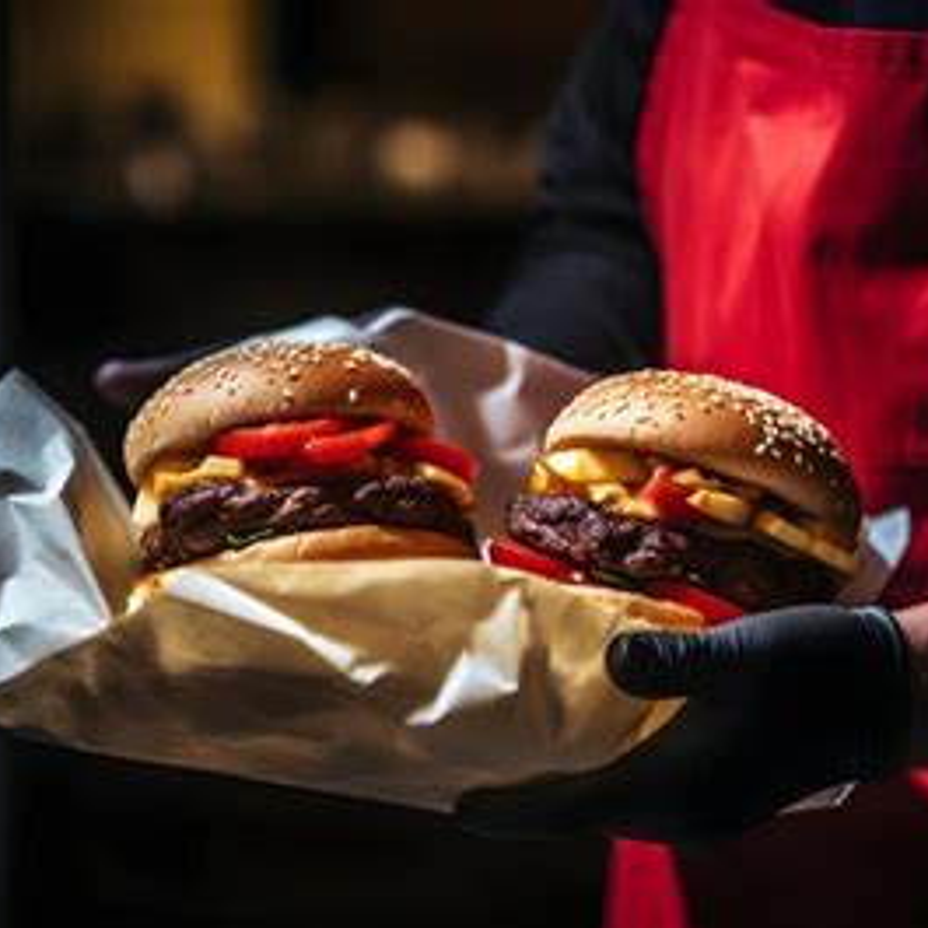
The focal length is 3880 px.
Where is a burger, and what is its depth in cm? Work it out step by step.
Pixel: (688, 499)
Endpoints: (520, 495), (859, 513)
Span in pixels = √((859 - 520)² + (513 - 495)²) = 339 px
Actual span ≈ 12.0 cm
Distance = focal length · actual span / span in pixels = 3880 · 12.0 / 339 = 137.3 cm
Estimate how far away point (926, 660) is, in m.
1.310
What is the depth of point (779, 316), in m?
1.483
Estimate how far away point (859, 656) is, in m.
1.283
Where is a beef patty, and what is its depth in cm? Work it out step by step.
Pixel: (292, 513)
Endpoints: (145, 534), (453, 502)
Span in pixels = √((453 - 145)² + (534 - 502)²) = 310 px
Actual span ≈ 10.9 cm
Distance = focal length · actual span / span in pixels = 3880 · 10.9 / 310 = 136.4 cm
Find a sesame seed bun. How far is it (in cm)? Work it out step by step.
Pixel: (716, 435)
Endpoints: (576, 397), (852, 478)
Span in pixels = √((852 - 576)² + (478 - 397)²) = 288 px
Actual span ≈ 10.2 cm
Distance = focal length · actual span / span in pixels = 3880 · 10.2 / 288 = 137.4 cm
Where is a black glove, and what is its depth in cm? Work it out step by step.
Pixel: (730, 730)
Endpoints: (467, 828), (905, 656)
Span in pixels = √((905 - 467)² + (828 - 656)²) = 471 px
Actual span ≈ 15.5 cm
Distance = focal length · actual span / span in pixels = 3880 · 15.5 / 471 = 127.7 cm
